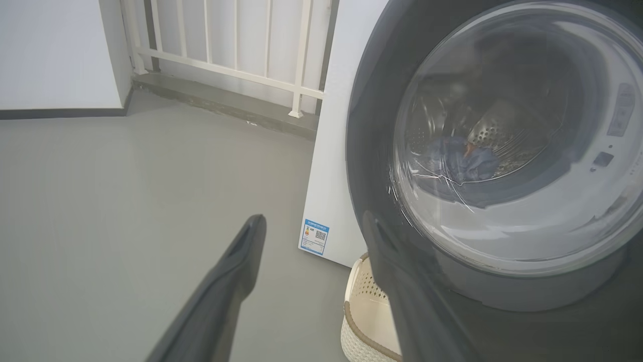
Measured from the camera, the point at (328, 222) is 589 mm away.
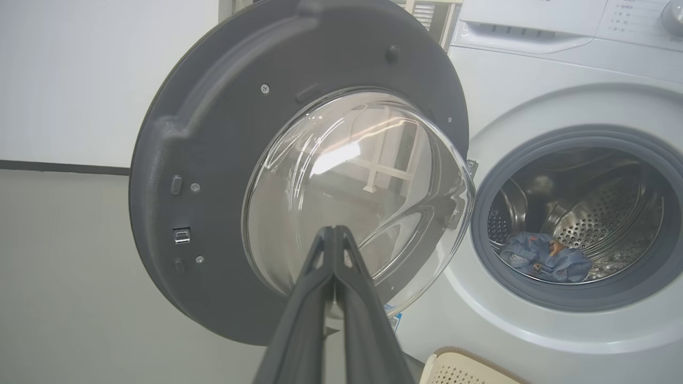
Measured from the camera, the point at (174, 288) is 239 mm away.
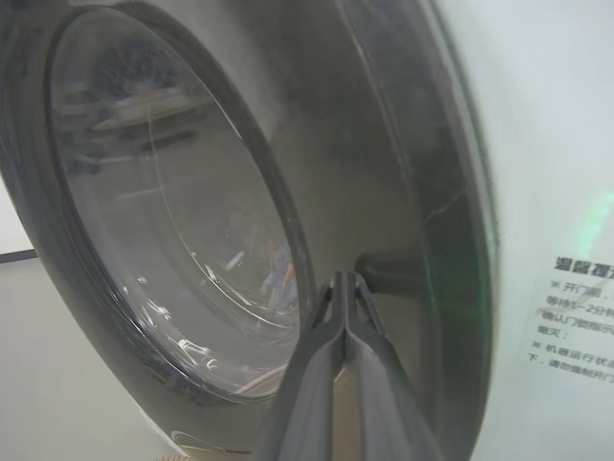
Measured from the camera, the point at (28, 344) is 889 mm away.
